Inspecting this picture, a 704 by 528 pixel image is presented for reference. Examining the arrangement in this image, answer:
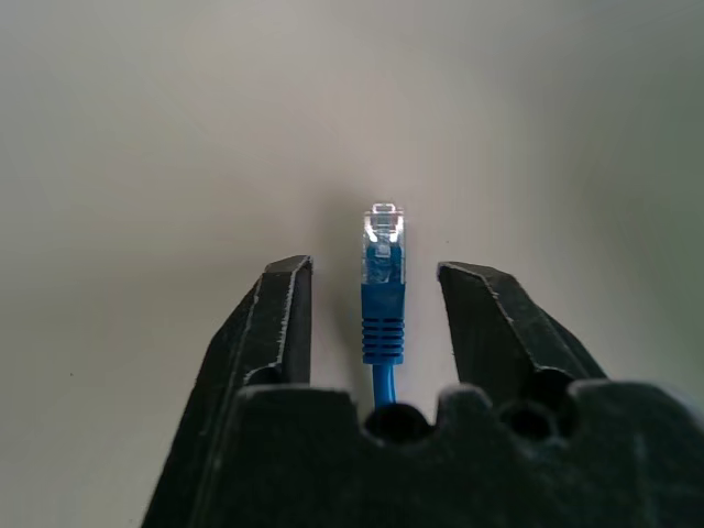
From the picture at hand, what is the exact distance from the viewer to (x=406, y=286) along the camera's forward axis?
0.118 m

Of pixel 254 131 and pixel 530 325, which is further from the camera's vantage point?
pixel 254 131

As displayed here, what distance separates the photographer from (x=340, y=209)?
0.409ft

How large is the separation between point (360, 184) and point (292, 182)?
0.065 ft

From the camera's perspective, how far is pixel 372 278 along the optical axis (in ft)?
0.383

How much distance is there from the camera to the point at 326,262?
119 millimetres

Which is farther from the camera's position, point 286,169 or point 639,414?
point 286,169

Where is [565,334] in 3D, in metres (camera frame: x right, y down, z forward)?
(0.035, 0.011, 0.069)

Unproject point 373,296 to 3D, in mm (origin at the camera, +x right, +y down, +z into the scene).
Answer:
(7, 9, 116)

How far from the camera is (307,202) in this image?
0.409 ft

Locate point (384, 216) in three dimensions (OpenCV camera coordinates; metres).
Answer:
(0.010, -0.013, 0.119)

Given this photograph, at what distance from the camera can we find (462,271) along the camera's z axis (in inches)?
3.86

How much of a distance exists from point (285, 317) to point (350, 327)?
46 mm

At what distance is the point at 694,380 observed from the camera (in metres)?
0.121

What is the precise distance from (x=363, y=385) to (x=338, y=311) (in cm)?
2.0

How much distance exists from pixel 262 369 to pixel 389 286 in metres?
0.060

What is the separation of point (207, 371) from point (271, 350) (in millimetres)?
10

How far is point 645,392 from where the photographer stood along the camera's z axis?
0.060 meters

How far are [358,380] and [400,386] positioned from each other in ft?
0.036

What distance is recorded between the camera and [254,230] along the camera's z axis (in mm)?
121
